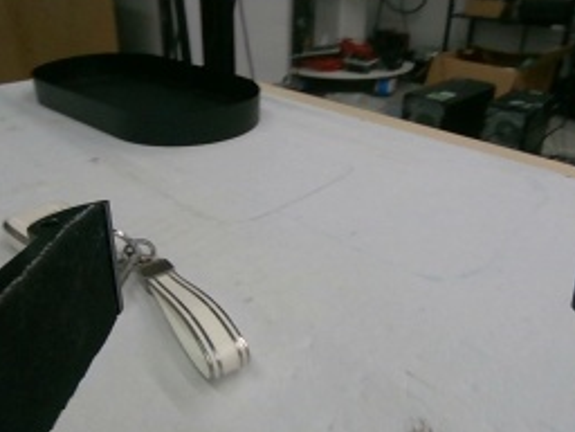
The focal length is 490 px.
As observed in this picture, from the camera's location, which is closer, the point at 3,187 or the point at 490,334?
the point at 490,334

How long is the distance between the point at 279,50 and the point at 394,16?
1318 millimetres

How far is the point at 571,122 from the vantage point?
2.501m

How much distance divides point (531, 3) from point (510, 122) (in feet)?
4.522

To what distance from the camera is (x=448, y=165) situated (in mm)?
399

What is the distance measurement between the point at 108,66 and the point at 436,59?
2288mm

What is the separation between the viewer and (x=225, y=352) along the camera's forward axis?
7.68 inches

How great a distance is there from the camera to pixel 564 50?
7.850 ft

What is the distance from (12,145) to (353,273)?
0.332 m

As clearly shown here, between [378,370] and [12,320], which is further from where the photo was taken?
[378,370]

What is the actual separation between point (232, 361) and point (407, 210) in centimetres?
18.1

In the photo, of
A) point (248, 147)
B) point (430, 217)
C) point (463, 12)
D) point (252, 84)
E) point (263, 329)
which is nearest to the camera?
point (263, 329)

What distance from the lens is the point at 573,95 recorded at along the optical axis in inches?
96.12

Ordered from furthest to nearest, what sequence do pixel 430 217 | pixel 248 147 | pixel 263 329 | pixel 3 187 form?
pixel 248 147 > pixel 3 187 > pixel 430 217 > pixel 263 329

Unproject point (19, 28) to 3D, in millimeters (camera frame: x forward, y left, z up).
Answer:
(1787, 993, 696)

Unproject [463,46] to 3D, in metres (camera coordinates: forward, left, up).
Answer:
(3.161, -1.165, 1.120)

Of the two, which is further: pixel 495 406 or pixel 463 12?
pixel 463 12

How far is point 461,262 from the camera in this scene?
0.913ft

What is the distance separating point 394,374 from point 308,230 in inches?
4.72

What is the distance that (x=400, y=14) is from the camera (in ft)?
10.783

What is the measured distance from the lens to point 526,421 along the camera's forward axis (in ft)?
0.609

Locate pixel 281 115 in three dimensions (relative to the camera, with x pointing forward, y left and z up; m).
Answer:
(0.509, 0.005, 0.105)

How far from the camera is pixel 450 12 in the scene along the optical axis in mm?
2989
